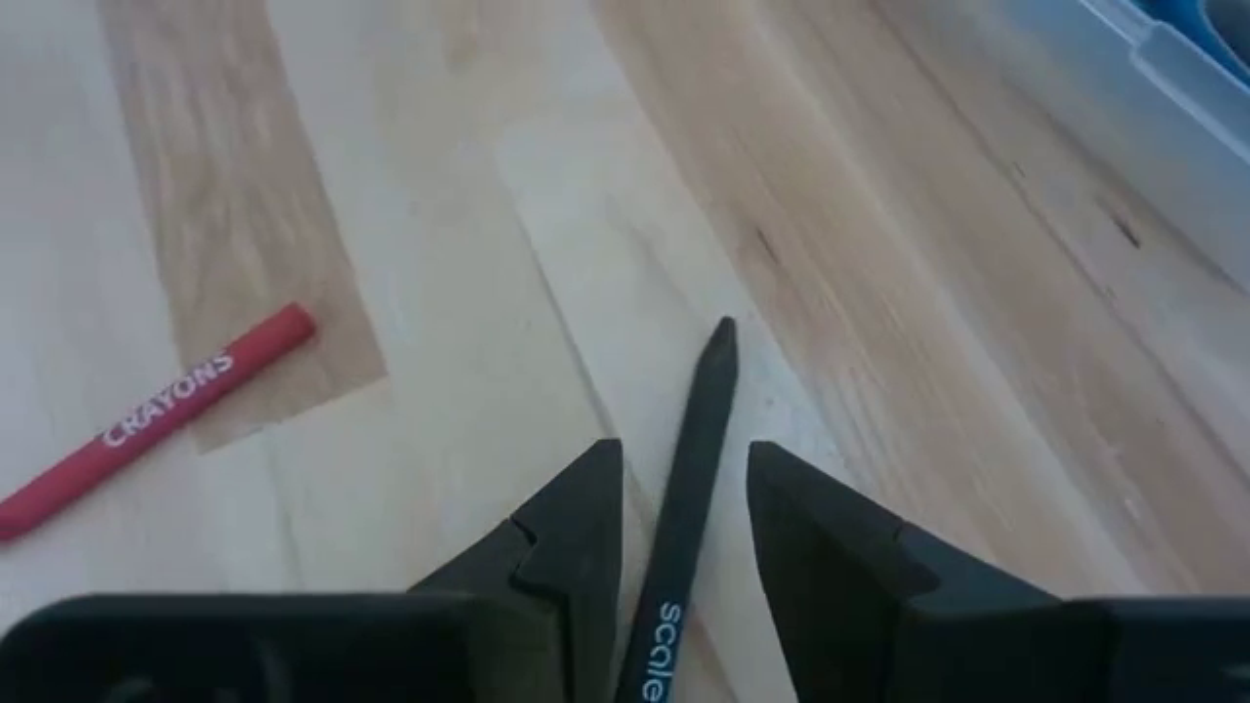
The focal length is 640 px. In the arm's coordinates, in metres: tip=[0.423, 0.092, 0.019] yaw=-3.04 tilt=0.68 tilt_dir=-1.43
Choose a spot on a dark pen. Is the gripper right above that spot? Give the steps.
Dark pen: pixel (682, 512)
Spot straight below the gripper: (680, 483)
Error right in the picture ~ 0.000 m
Error up in the picture ~ -0.006 m
Picture right, in the arm's axes = (cos(yaw), sin(yaw)) = (cos(-3.04), sin(-3.04)) = (-0.995, -0.101)
Picture up, in the arm's axes = (-sin(yaw), cos(yaw)) = (0.101, -0.995)
Move = error right * picture right + error up * picture up = 0.000 * (-0.995, -0.101) + (-0.006) * (0.101, -0.995) = (-0.001, 0.006) m
Goal = tip + move = (0.423, 0.092) + (-0.001, 0.006) = (0.422, 0.098) m
Distance to move = sqrt((-0.001)**2 + 0.006**2) = 0.006 m
Lined up (within 0.02 m)? 0.006 < 0.02, so yes
